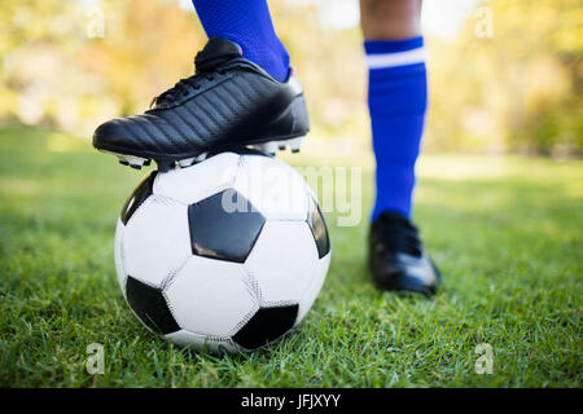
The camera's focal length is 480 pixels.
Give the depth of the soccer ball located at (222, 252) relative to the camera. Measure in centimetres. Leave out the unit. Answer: 46.7
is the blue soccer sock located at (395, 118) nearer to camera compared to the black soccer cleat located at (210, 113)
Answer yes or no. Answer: no
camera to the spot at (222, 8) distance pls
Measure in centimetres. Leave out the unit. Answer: 53.5
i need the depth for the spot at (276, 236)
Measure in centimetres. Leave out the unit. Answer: 48.7
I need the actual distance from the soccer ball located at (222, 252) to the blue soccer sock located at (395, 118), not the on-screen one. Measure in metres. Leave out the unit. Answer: 0.371
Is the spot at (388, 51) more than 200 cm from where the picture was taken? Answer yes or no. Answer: no
